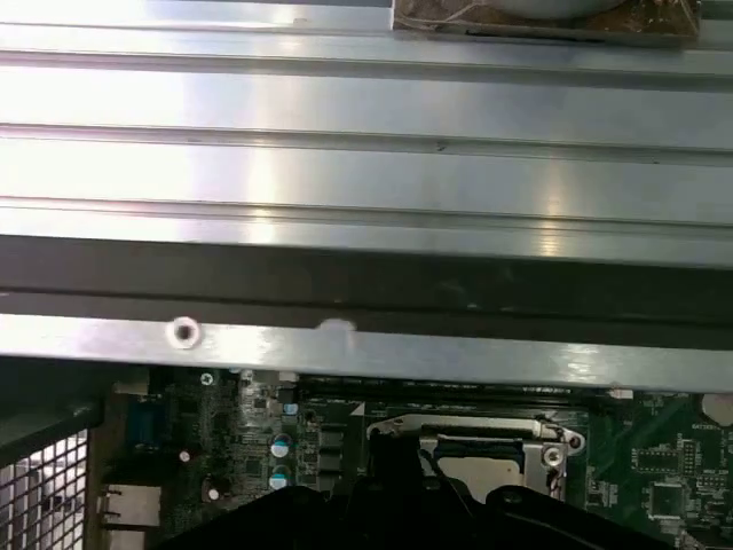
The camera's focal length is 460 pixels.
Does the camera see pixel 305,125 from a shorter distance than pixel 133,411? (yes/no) no
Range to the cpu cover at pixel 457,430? 8.4 inches
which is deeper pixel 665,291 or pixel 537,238 pixel 537,238
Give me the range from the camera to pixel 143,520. 7.4 inches
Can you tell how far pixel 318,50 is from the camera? 9.6 inches
